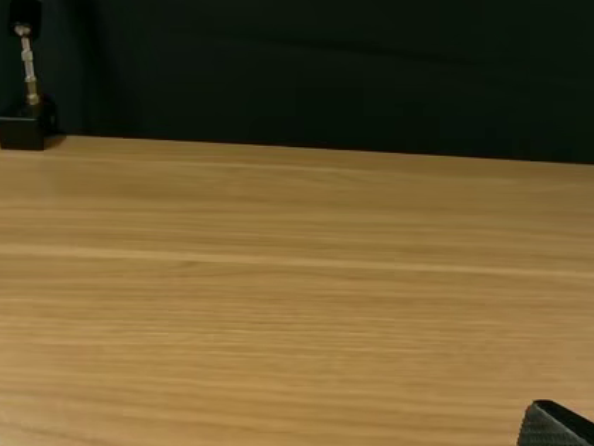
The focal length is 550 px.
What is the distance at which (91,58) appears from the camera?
2.122 ft

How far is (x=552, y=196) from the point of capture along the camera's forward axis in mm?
576

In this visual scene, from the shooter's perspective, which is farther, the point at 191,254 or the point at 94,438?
the point at 191,254

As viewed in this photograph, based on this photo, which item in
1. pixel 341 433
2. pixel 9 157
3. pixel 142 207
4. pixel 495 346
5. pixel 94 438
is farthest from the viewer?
pixel 9 157

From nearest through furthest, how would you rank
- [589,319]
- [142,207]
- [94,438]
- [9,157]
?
[94,438]
[589,319]
[142,207]
[9,157]

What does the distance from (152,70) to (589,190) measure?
508mm

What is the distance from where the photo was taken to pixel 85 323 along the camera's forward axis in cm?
33.6

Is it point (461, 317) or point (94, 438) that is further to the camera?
point (461, 317)

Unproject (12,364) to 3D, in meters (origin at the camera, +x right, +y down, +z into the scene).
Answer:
(-0.163, 0.081, 0.300)

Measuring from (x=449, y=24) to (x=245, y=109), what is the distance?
10.18 inches

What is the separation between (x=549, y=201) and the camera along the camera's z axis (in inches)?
22.23

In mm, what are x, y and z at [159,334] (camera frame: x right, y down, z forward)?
(-86, 70, 336)

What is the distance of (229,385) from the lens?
0.306m

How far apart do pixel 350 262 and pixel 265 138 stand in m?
0.319

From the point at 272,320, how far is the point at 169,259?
3.95 inches

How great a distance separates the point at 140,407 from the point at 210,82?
1.543ft

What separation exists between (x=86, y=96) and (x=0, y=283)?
37.0cm

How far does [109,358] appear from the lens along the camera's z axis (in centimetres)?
31.3

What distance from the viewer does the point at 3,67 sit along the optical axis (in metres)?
0.626

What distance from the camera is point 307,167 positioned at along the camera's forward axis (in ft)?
1.901

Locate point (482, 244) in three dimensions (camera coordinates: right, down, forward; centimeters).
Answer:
(15.6, 1.8, 47.6)

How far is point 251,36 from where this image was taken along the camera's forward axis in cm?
65.0
